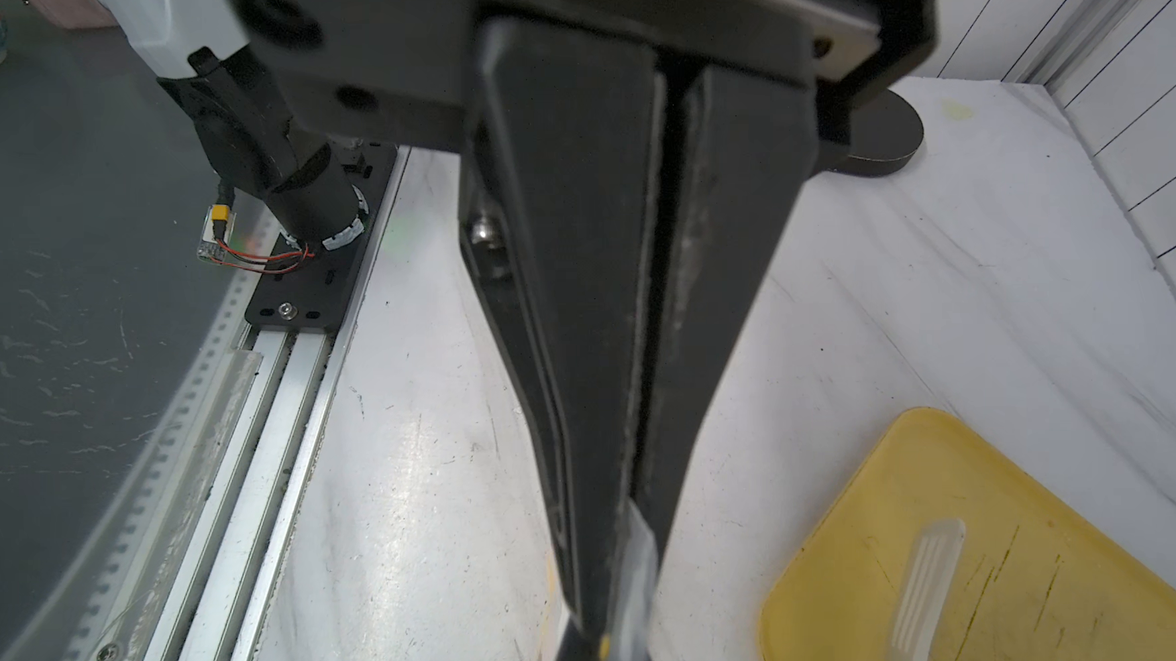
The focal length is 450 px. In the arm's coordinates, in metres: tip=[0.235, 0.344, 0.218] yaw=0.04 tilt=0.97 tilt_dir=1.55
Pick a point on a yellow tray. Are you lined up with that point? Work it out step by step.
Yellow tray: at (1064, 631)
Going straight down, the gripper lands at: (572, 624)
Error right in the picture ≈ 0.307 m
Error up in the picture ≈ 0.000 m
Picture right, in the arm's axes = (cos(yaw), sin(yaw)) = (cos(0.04), sin(0.04)) = (0.999, 0.040)
Picture up, in the arm's axes = (-sin(yaw), cos(yaw)) = (-0.040, 0.999)
Move = error right × picture right + error up × picture up = 0.307 × (0.999, 0.040) + 0.000 × (-0.040, 0.999) = (0.307, 0.012) m
Goal = tip + move = (0.235, 0.344) + (0.307, 0.012) = (0.542, 0.356) m
Distance to move = √(0.307² + 0.012²) = 0.307 m
Lined up (within 0.02 m)? 0.307 ≥ 0.02, so no
